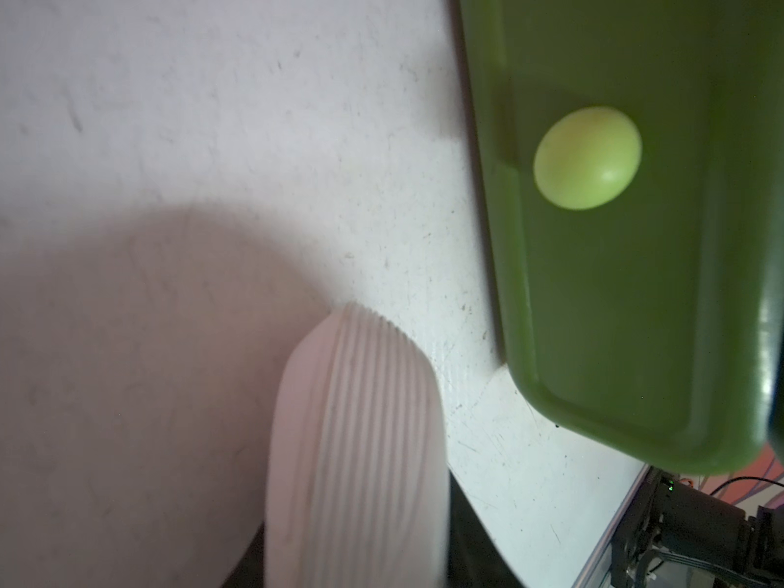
Moving sideways, through which edge could the green top drawer located at [644, 286] leave the frame only after the longer trip: left or right?
A: left
B: right
A

Is the green top drawer located at [644, 286] closer to the image's left edge than to its right edge?
A: no
B: yes
A

Between the round green knob located at [588, 152] and the image centre, which has the larger pixel x-coordinate, the object or the centre?
A: the centre
B: the object
B

